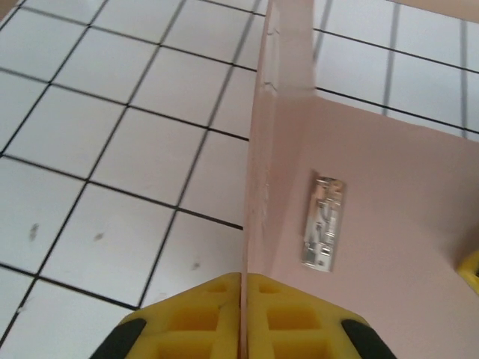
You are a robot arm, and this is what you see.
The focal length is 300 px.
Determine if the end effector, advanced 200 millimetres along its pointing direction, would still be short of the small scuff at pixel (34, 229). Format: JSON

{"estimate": false}

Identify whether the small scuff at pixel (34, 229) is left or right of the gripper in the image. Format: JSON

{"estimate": "left"}

